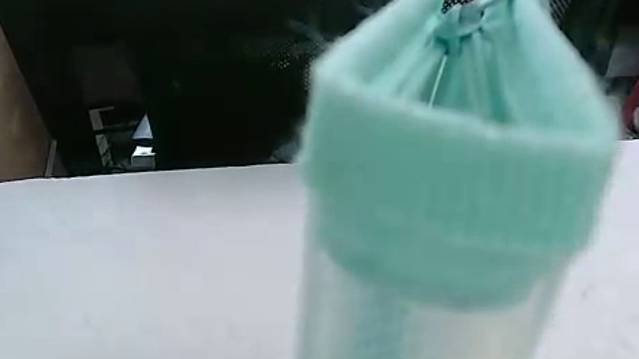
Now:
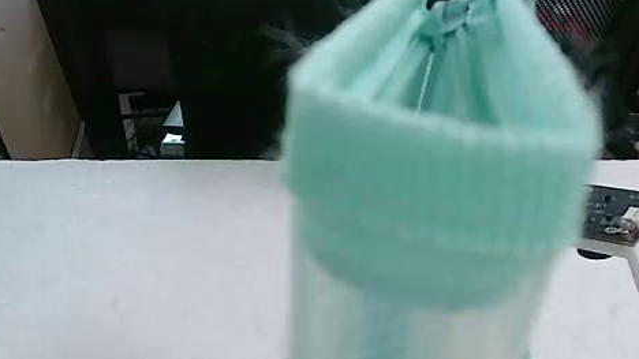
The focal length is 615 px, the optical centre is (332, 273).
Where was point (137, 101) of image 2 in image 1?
[108, 116]
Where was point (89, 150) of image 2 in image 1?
[62, 169]
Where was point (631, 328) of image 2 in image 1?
[603, 308]
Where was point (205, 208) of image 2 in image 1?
[176, 218]
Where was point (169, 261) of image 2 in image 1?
[142, 273]
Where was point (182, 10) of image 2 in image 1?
[141, 21]
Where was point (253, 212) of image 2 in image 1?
[224, 218]
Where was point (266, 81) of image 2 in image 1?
[232, 87]
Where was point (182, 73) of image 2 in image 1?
[146, 84]
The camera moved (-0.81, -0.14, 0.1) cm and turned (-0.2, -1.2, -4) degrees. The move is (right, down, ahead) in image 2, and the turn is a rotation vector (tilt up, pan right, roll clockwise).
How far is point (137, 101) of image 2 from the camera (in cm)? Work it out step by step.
Same point in image 1: (108, 116)
Lens distortion: small
Corrected for the turn = (108, 116) rotated by (0.2, 1.2, 4) degrees = (134, 100)
Shift in x = 134 - 137 = -3 px, too small to triangulate
Depth: about 142.4 cm
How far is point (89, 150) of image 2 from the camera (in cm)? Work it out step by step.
Same point in image 1: (62, 169)
Lens distortion: small
Corrected for the turn = (62, 169) rotated by (0.2, 1.2, 4) degrees = (85, 150)
Shift in x = 85 - 89 = -4 px, too small to triangulate
Depth: about 132.5 cm
